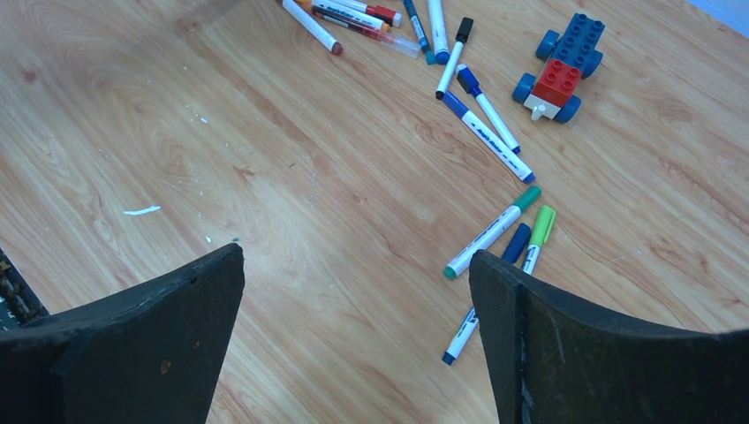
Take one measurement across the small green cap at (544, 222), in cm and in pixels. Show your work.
True size ≈ 3.9 cm
Opposite edges: (537, 245), (549, 206)
Size in the image = √((549 - 537)² + (245 - 206)²) = 41 px
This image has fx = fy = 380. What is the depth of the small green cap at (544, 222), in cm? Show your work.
Distance = focal length · true size / size in the image = 380 · 3.9 / 41 = 36.1 cm
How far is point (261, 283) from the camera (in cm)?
33.4
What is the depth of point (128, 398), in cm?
7.9
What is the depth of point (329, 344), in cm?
31.9
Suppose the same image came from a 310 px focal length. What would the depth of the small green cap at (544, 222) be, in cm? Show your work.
Distance = focal length · true size / size in the image = 310 · 3.9 / 41 = 29.5 cm
